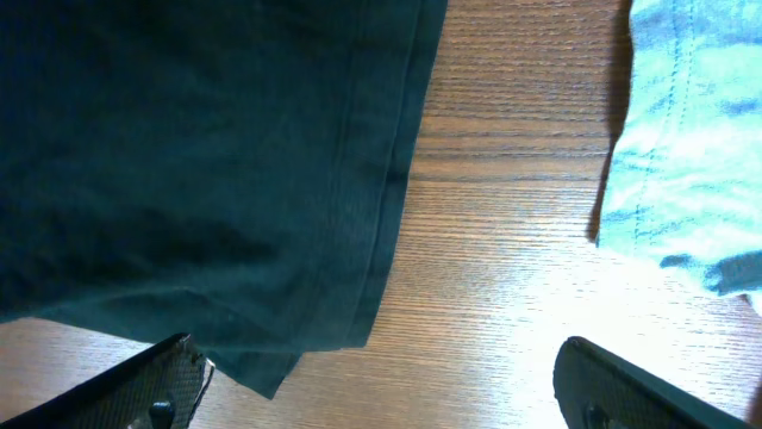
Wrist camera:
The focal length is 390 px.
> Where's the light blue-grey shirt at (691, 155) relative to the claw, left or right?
right
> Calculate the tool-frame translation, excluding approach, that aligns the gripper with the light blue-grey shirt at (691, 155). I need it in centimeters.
right by 12.6 centimeters; up by 2.8 centimeters
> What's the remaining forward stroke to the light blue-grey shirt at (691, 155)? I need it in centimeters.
about 7.9 centimeters
